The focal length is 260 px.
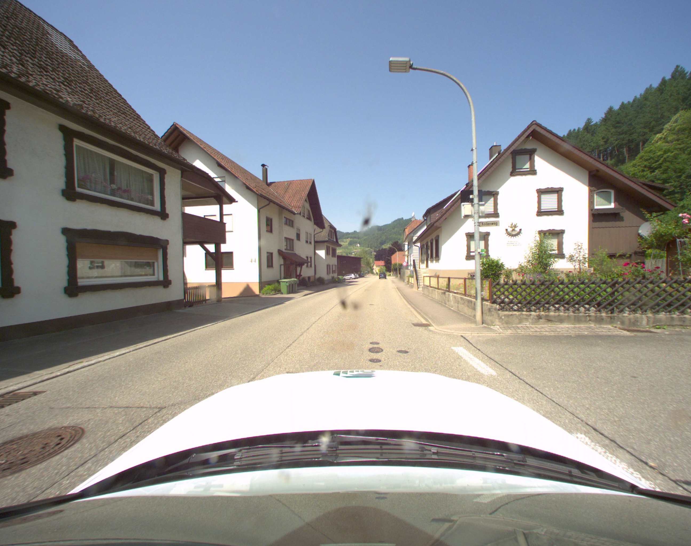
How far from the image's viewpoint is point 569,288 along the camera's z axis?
6817mm

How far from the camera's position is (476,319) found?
7.07m

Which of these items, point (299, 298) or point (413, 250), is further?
point (413, 250)

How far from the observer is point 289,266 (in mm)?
22985

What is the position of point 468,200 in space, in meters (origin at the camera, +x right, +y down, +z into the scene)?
(3.49, -2.01, 7.24)

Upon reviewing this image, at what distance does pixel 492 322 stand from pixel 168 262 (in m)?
11.4

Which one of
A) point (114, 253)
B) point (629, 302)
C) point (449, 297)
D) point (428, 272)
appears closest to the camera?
point (629, 302)

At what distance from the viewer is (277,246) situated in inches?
893

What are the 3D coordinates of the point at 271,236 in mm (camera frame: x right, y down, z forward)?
(-6120, -2966, 21602)

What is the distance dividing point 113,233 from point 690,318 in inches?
591

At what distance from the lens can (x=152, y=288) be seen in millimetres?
9529

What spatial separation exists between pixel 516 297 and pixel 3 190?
12.3 m

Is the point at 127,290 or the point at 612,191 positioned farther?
the point at 612,191

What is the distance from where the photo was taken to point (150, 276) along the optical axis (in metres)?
9.62

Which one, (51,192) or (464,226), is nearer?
(51,192)

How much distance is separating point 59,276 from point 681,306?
15551 mm

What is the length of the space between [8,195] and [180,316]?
5.11m

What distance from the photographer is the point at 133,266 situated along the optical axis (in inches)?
369

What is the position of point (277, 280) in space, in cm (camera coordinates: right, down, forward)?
(-590, 67, 2263)

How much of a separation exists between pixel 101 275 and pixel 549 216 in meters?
21.2

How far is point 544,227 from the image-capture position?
15.2 metres

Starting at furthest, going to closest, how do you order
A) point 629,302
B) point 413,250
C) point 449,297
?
1. point 413,250
2. point 449,297
3. point 629,302

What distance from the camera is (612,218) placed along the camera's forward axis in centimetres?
1458
